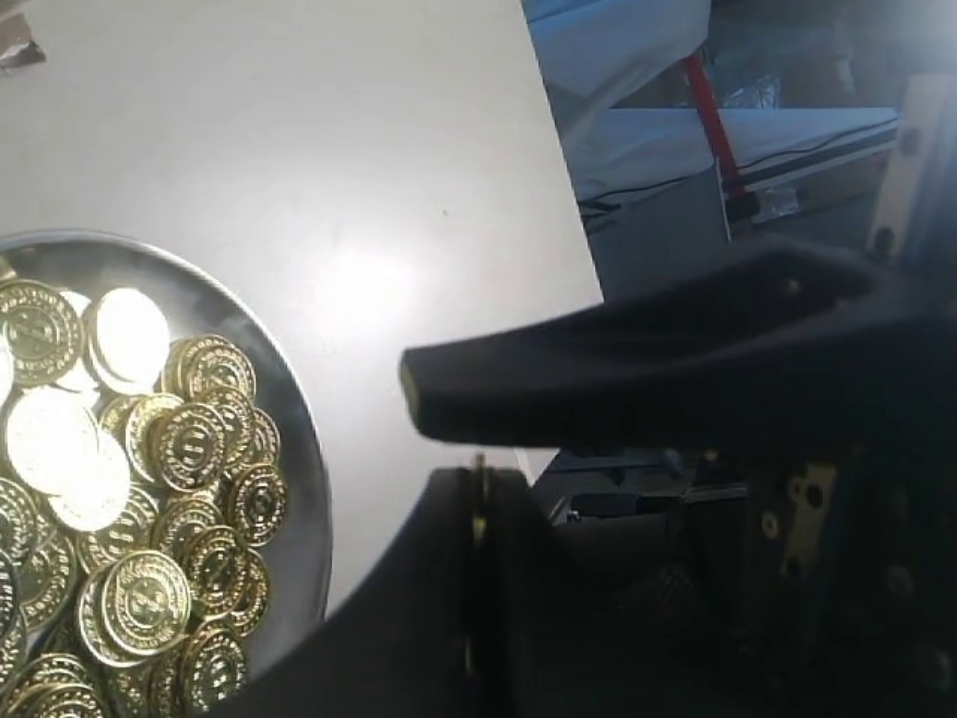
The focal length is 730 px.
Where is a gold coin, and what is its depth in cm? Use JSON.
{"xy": [257, 507], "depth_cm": 31.4}
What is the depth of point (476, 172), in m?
0.638
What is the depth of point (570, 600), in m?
0.079
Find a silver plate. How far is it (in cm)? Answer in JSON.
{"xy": [91, 262], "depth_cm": 26.5}
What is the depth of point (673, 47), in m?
1.885
